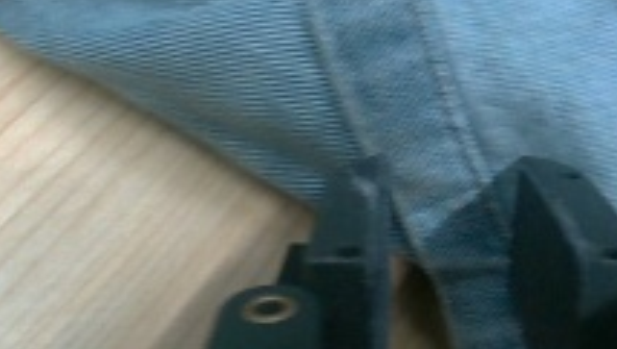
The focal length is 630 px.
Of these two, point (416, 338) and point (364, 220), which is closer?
point (364, 220)

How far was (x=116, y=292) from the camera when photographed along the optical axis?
0.121 meters

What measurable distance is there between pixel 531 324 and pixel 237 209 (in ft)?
0.214

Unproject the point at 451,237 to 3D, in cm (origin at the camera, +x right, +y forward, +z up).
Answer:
(2.2, 9.6, -1.0)

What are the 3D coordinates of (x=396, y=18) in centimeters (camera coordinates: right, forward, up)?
(1.6, 11.0, 2.7)

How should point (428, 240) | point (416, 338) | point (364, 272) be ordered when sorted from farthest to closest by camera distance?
point (416, 338) → point (428, 240) → point (364, 272)

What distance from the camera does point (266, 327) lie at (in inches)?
2.68

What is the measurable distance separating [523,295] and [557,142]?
0.024m

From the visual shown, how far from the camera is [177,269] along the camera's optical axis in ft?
0.406

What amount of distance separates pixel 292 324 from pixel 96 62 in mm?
78

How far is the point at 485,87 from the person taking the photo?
0.307ft

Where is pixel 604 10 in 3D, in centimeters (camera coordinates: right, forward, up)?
(5.6, 11.3, 3.1)

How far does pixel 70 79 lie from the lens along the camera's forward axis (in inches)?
5.48

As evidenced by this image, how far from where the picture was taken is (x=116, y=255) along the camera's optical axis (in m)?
0.124

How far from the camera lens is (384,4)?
0.110 m

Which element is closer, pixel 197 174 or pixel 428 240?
pixel 428 240

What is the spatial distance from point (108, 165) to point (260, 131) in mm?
34

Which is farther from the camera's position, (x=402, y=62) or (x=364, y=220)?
(x=402, y=62)

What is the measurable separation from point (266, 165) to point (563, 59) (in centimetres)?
6.0

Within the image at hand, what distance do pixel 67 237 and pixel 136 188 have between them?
15 mm

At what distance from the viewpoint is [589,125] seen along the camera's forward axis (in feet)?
0.297

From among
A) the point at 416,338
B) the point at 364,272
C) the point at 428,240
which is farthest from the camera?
the point at 416,338

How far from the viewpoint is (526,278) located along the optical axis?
3.43 inches
